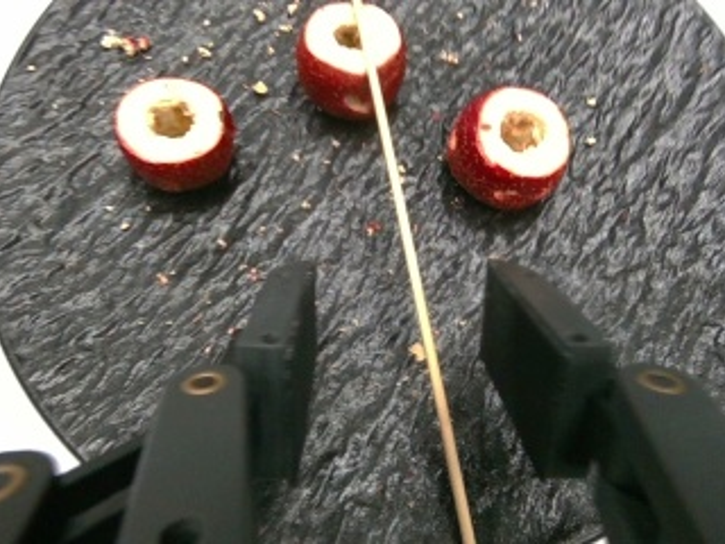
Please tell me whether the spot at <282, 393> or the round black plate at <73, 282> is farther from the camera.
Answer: round black plate at <73, 282>
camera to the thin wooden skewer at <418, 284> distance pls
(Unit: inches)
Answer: 5
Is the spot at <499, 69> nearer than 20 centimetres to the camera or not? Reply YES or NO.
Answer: YES
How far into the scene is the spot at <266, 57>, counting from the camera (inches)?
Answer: 6
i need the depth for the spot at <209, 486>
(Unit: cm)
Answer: 5
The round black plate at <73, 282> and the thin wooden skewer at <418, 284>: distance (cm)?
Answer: 8
